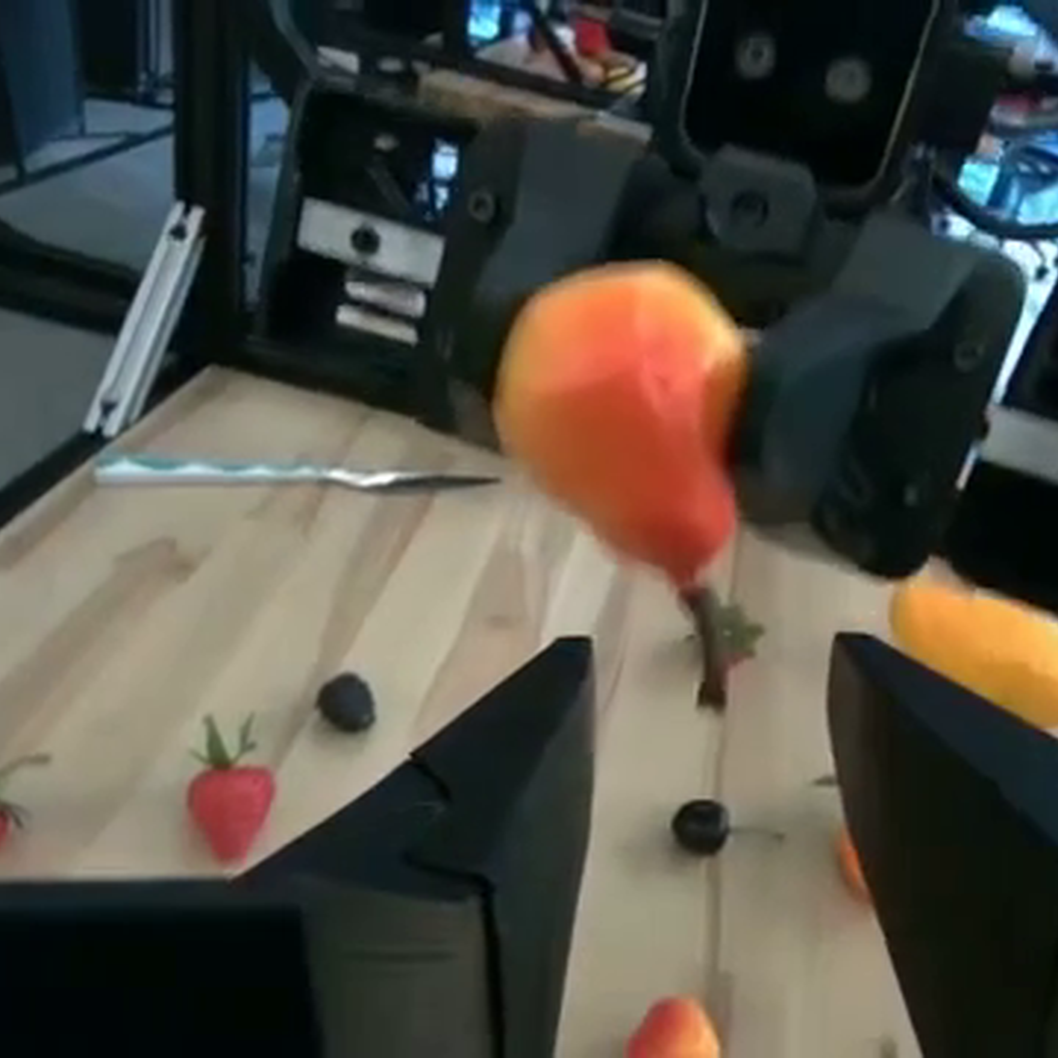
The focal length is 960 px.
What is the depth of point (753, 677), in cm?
51.3
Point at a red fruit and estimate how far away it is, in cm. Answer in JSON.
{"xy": [230, 792], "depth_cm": 35.6}
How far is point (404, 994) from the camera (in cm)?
4.5
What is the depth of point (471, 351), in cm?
10.7
